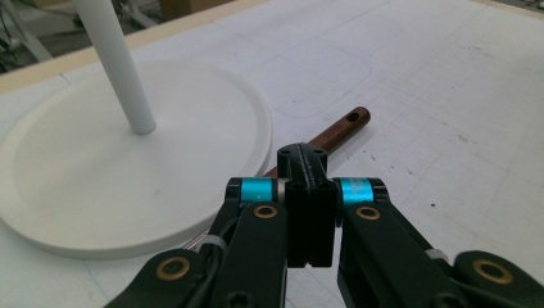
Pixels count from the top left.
**Report the depth value at pixel (356, 105). Roughly is fine.**
I'd estimate 28 cm.

**Give the pixel coordinates of the brown wooden handle.**
(339, 131)

